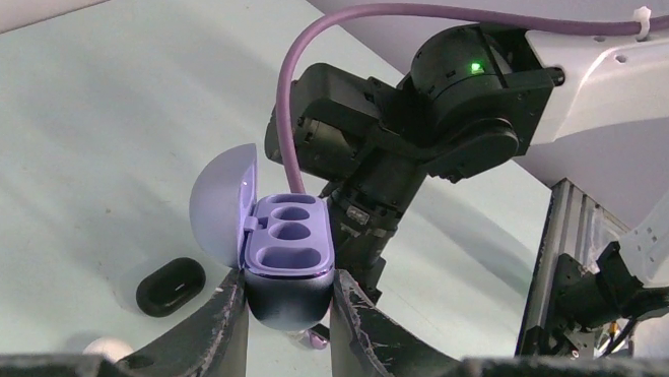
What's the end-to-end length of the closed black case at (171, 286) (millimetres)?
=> 64 millimetres.
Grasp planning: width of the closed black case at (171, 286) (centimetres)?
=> 3.9 centimetres.
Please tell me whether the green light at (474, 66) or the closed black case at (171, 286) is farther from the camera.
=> The closed black case.
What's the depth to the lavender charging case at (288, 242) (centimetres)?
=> 13.1 centimetres.
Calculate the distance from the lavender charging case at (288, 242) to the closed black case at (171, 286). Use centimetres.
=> 28.1 centimetres.
